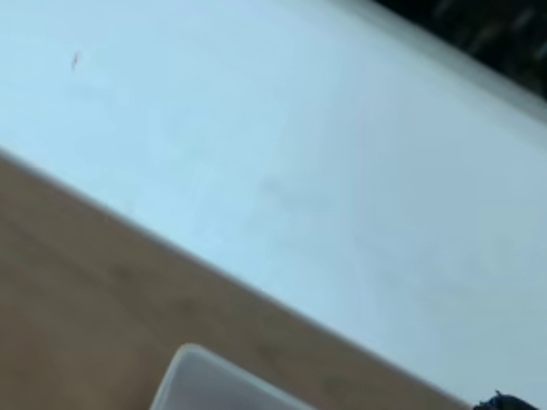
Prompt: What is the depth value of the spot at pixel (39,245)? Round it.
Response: around 71 centimetres

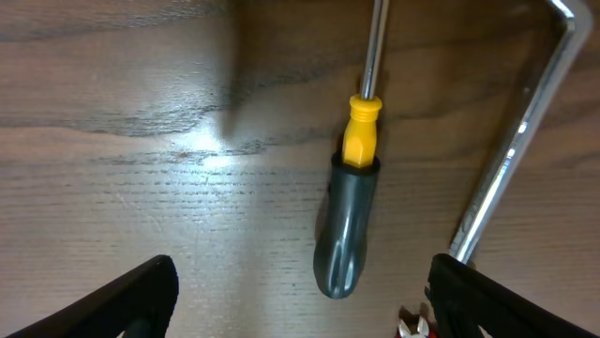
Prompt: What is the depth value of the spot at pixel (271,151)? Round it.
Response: around 12 centimetres

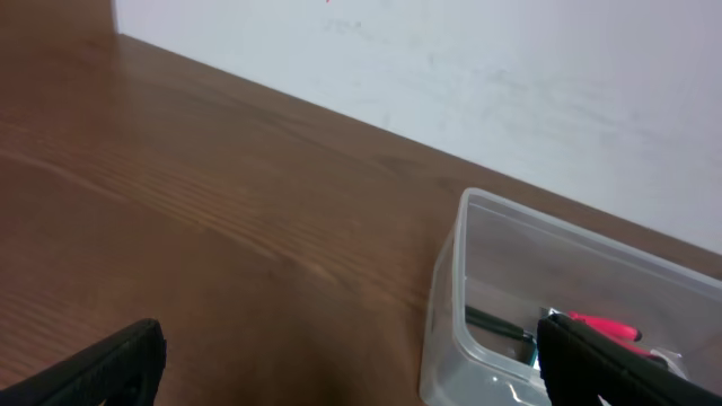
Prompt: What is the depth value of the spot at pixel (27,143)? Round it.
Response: around 38 centimetres

